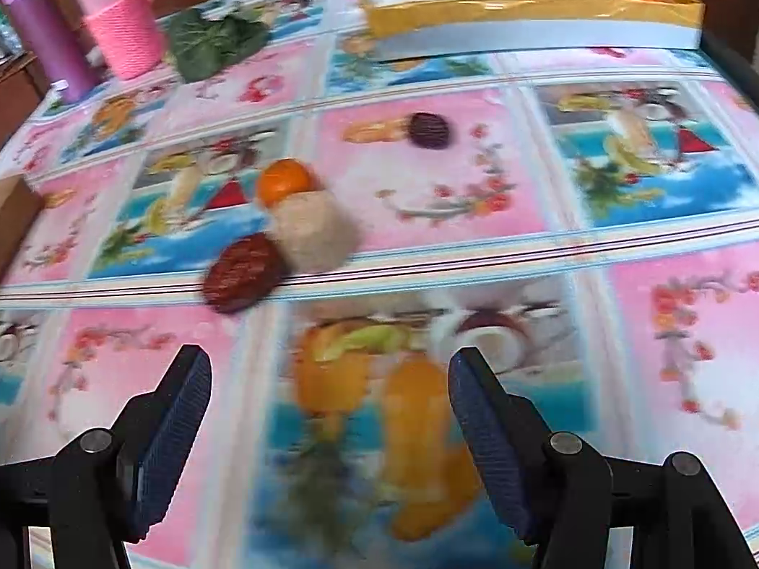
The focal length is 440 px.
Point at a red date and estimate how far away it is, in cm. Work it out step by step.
Position in the image: (244, 272)
Edge pixels: (204, 301), (279, 248)
Span in pixels = √((279 − 204)² + (301 − 248)²) = 92 px
True span ≈ 4.3 cm
Distance from the camera = focal length × true span ÷ span in pixels = 440 × 4.3 ÷ 92 = 20.6 cm
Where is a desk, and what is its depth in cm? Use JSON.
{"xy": [658, 200], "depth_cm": 17.9}
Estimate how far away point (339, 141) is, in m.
0.273
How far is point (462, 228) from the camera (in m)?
0.204
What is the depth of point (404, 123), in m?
0.269
